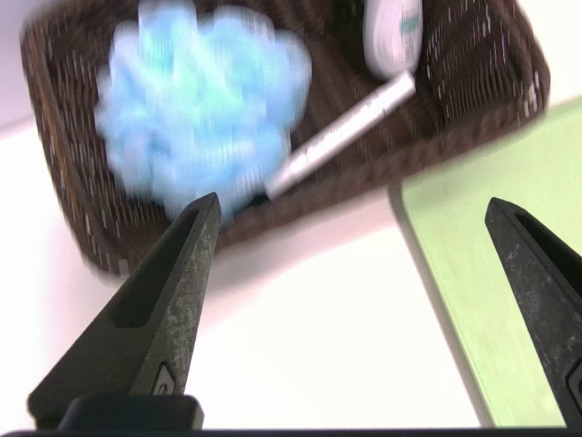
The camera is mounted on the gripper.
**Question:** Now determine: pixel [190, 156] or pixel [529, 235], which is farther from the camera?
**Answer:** pixel [190, 156]

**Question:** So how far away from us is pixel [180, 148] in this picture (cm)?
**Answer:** 22.4 cm

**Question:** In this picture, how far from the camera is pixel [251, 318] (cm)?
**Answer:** 31.6 cm

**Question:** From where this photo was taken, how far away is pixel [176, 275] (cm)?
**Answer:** 9.0 cm

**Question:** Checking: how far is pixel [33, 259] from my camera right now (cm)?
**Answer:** 36.0 cm

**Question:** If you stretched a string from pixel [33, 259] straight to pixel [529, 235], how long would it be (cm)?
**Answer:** 39.1 cm

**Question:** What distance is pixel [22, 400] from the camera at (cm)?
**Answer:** 33.5 cm

